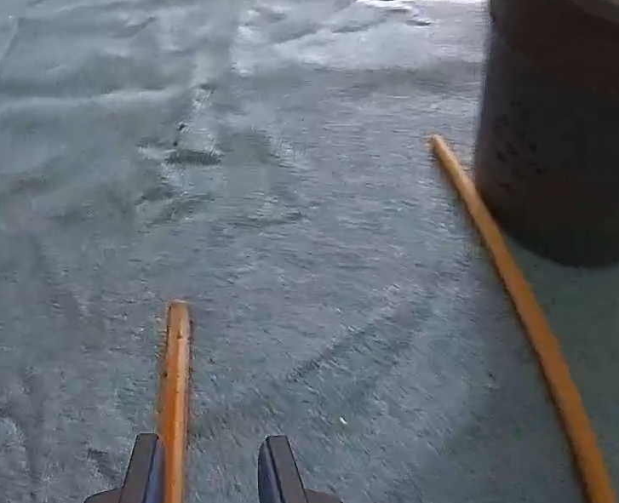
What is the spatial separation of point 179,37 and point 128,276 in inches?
5.90

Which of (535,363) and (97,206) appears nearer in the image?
(535,363)

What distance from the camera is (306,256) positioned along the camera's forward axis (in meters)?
0.175

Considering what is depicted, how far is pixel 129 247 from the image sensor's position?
18.7cm

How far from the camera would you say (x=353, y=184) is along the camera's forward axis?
0.189m

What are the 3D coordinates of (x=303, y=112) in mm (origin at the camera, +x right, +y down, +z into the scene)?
(-1, -58, 213)

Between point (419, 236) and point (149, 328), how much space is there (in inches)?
3.77

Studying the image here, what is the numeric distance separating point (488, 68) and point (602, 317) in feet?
0.276

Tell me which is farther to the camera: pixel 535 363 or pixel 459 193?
pixel 459 193

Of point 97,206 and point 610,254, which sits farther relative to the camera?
point 97,206

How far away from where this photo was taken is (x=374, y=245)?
0.174 metres

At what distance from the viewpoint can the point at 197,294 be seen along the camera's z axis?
0.565ft

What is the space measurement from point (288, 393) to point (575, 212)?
10.3cm

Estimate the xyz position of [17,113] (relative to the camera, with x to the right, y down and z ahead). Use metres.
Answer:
(-0.157, -0.082, 0.251)

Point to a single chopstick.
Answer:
[172,450]

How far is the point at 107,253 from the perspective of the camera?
187mm

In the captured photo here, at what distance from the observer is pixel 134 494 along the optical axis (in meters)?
0.083

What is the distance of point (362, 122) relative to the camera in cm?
20.7

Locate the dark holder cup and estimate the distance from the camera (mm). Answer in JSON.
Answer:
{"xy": [600, 101], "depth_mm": 109}
